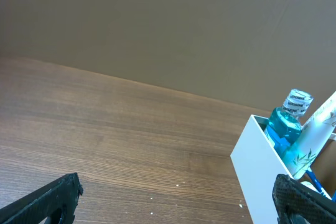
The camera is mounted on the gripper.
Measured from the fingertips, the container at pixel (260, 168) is 24.9 cm away.
